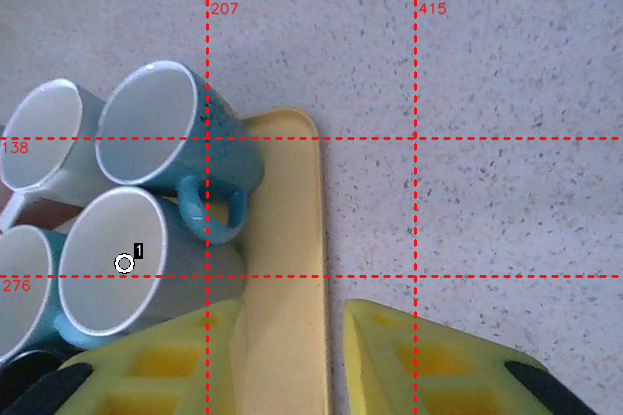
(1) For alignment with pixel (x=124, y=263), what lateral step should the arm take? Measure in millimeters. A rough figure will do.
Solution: Left 109 millimetres.
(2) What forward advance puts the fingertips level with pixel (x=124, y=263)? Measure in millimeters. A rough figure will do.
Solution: 144 millimetres.
